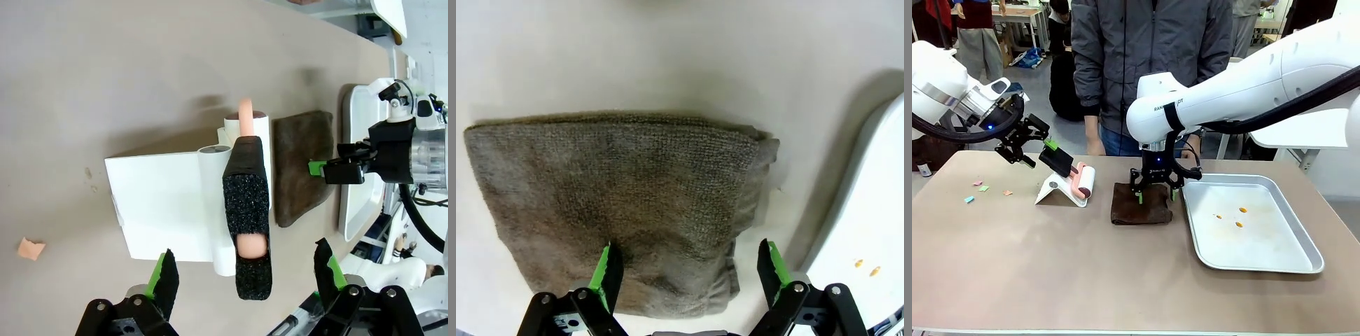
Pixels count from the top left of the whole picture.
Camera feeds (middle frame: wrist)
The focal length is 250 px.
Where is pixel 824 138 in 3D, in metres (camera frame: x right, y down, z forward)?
(0.079, -0.019, 0.124)

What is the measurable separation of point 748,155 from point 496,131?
122 mm

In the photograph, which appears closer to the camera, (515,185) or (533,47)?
(533,47)

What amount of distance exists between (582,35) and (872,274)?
13.14 inches

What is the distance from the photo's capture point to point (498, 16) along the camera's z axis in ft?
0.263

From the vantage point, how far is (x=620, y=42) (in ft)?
0.313

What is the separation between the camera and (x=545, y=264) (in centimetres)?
15.1

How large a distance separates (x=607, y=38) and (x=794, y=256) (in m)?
0.187

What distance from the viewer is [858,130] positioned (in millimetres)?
121

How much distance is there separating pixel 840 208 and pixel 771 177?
0.045 metres

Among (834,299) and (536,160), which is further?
(536,160)

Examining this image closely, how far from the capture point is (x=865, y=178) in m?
0.139

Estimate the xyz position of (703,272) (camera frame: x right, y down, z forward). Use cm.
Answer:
(1.3, 5.8, 13.9)

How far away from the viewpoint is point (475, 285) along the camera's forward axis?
0.624 feet

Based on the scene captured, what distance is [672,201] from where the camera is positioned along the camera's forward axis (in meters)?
0.121

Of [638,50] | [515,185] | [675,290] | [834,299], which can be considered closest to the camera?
[834,299]

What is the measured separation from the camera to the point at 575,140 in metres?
0.107

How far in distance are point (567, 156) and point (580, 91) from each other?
30mm

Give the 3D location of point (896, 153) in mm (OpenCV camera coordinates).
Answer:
(148, -14, 130)

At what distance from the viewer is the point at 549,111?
0.108 meters

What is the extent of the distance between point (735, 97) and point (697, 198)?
0.163 feet

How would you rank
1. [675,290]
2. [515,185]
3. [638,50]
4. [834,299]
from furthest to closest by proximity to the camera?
1. [675,290]
2. [515,185]
3. [638,50]
4. [834,299]

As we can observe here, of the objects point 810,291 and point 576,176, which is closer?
point 810,291
